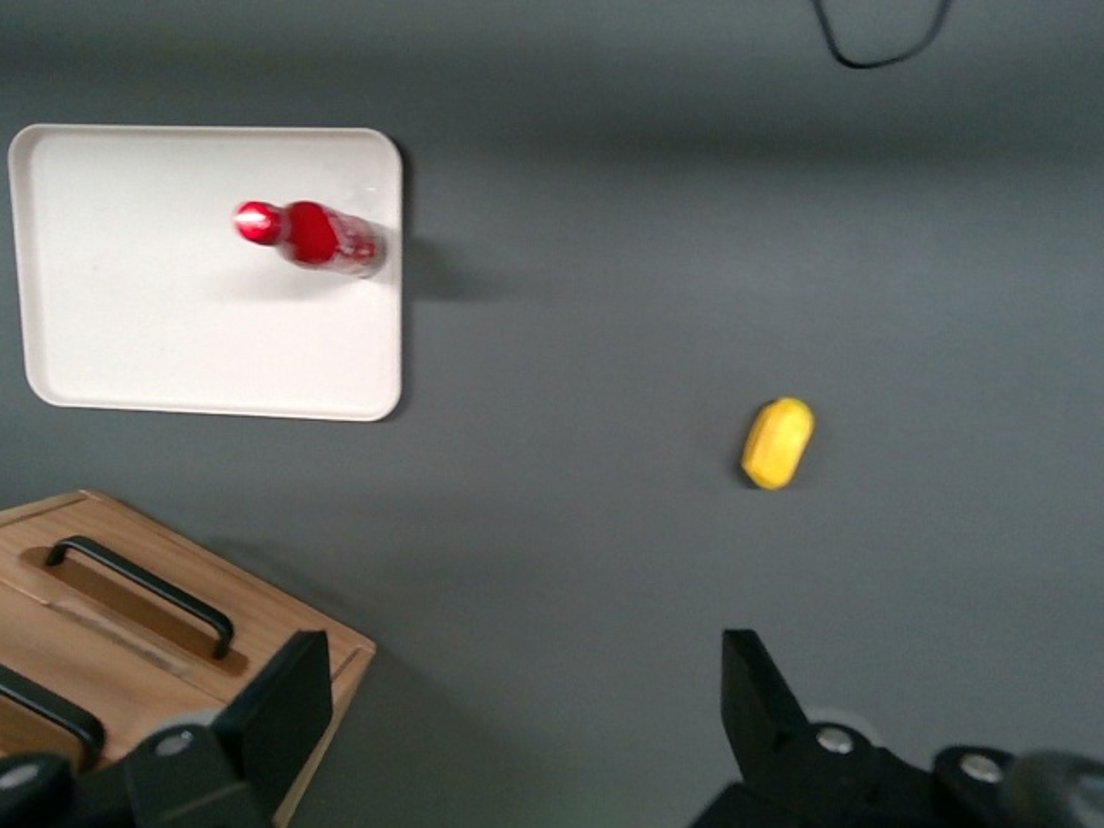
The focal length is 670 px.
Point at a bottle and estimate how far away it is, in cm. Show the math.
Position in the image: (316, 237)
Opposite edges: (299, 263), (320, 205)
Size in the image = √((320 - 299)² + (263 - 205)²) = 62 px
Actual size ≈ 4.8 cm
Depth = focal length · actual size / size in the image = 670 · 4.8 / 62 = 51.9 cm
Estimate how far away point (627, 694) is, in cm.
66.1
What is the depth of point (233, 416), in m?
0.649
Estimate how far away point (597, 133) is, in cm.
58.9
